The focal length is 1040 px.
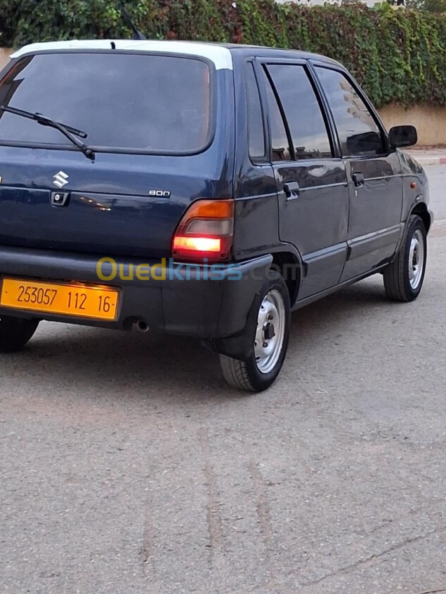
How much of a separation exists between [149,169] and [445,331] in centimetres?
290

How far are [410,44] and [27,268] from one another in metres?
21.5

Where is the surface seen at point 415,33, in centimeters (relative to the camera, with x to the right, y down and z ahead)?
(464, -637, 2504)

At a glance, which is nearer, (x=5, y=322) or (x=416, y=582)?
(x=416, y=582)

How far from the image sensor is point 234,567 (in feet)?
11.2

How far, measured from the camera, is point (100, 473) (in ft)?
13.7

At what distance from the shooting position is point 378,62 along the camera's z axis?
2427cm

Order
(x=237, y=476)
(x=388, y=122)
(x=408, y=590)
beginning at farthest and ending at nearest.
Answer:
(x=388, y=122) → (x=237, y=476) → (x=408, y=590)

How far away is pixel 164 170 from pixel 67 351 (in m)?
1.66

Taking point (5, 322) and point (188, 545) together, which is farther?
point (5, 322)

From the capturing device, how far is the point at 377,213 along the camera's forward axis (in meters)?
6.82

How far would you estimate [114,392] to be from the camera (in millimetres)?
5297

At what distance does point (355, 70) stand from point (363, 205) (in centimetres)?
1813

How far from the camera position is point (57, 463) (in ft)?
14.0

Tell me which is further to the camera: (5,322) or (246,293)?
(5,322)

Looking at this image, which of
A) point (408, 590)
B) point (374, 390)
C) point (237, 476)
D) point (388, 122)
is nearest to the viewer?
point (408, 590)

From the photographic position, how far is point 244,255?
196 inches

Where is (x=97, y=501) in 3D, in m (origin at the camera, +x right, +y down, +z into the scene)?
(-0.47, 0.77, 3.91)

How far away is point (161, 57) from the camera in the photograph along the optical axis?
5152mm

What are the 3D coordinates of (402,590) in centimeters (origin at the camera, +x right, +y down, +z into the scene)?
(56, 92, 330)

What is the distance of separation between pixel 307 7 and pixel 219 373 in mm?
18572

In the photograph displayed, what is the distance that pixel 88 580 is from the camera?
10.8ft

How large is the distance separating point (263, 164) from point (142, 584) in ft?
8.25
